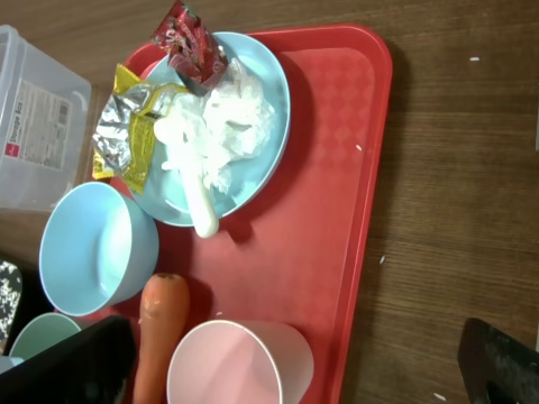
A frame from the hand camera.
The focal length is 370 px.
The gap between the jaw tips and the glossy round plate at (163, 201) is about 28.4cm.
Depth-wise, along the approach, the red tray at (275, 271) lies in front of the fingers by 17.3cm.
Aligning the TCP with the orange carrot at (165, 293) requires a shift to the left.
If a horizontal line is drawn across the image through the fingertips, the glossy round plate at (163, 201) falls above it.
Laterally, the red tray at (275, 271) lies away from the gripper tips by 1.5cm to the left.
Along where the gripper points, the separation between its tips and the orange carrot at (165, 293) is 15.9cm.
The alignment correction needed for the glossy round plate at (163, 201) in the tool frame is 12.6cm to the left and 7.4cm down.
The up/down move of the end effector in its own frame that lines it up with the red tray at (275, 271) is 10.3cm down.
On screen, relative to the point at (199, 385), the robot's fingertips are higher.
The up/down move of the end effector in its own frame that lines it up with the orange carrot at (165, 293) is 11.5cm down.
